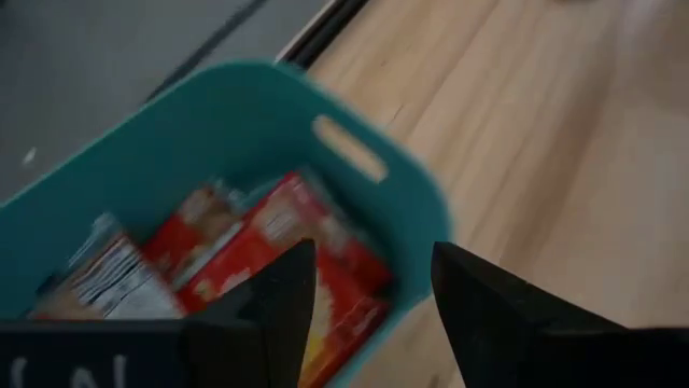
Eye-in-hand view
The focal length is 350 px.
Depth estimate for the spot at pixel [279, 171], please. 29.4 cm, roughly.
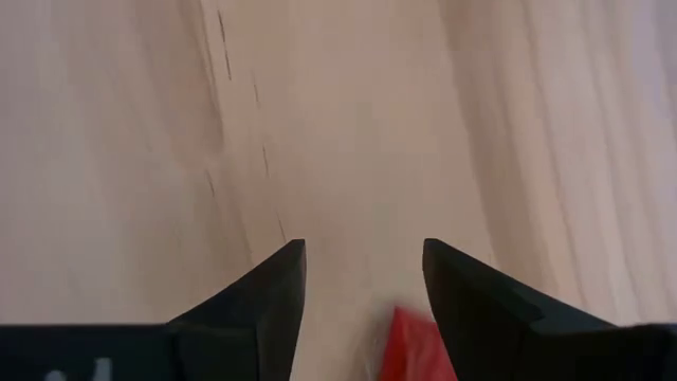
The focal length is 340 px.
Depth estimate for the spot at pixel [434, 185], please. 16.0 cm, roughly.
